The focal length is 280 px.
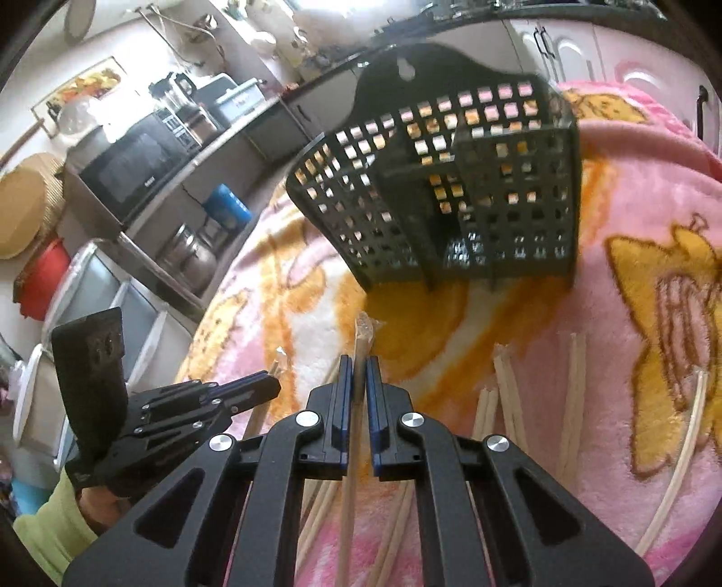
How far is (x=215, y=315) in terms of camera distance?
39.9 cm

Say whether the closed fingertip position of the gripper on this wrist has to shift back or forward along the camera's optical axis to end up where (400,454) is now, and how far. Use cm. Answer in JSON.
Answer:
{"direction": "back", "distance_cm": 6.4}

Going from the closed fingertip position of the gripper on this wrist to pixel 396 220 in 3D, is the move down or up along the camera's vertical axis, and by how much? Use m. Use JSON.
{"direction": "up", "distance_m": 0.089}

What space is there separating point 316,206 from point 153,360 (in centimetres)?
79.2

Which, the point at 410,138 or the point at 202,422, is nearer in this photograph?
the point at 202,422

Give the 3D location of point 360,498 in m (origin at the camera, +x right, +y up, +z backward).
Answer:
(0.001, -0.133, -0.147)

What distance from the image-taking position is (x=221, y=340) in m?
0.346

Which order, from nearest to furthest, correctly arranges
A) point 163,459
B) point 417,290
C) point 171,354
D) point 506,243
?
point 163,459
point 506,243
point 417,290
point 171,354

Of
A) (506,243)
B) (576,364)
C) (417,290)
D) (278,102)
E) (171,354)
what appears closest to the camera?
(576,364)

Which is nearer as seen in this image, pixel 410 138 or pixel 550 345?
pixel 550 345

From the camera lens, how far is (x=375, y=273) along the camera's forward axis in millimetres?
244

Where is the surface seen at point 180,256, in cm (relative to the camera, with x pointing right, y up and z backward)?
(-59.4, 13.3, -78.0)

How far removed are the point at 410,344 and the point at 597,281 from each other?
151 millimetres

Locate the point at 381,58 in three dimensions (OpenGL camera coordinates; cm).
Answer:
(1.6, 17.0, -14.3)

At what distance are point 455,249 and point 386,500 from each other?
18.7cm

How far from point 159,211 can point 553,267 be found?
1.425 m

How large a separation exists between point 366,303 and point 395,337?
4.9 centimetres

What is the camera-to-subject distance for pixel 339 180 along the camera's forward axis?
0.565ft

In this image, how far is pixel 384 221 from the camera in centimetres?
19.0

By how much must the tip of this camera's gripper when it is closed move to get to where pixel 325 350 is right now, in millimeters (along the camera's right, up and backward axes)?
(-31, -11, -110)

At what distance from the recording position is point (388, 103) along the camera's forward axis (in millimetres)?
172

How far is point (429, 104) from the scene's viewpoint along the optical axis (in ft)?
0.538

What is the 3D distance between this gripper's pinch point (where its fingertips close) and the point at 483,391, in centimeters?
8.3

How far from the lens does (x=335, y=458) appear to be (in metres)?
0.064

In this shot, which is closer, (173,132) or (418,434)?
(418,434)

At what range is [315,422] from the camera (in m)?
0.074

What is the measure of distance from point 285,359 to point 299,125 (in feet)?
5.067
